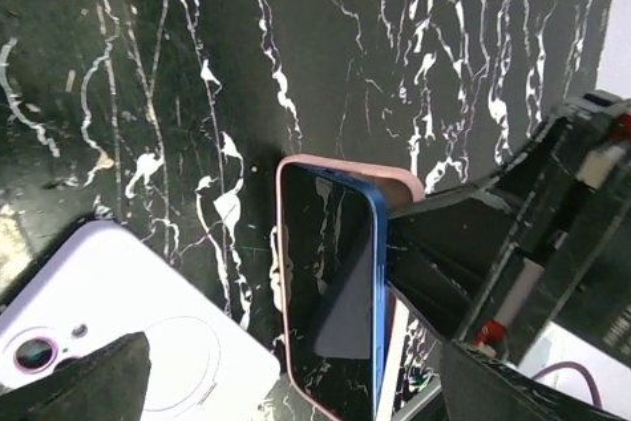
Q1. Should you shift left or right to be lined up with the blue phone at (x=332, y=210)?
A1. Easy: right.

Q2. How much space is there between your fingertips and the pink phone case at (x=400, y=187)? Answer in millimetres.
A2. I'd put it at 106 millimetres.

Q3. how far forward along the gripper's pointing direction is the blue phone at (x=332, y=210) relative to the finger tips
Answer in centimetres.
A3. The blue phone at (x=332, y=210): 9.7 centimetres.

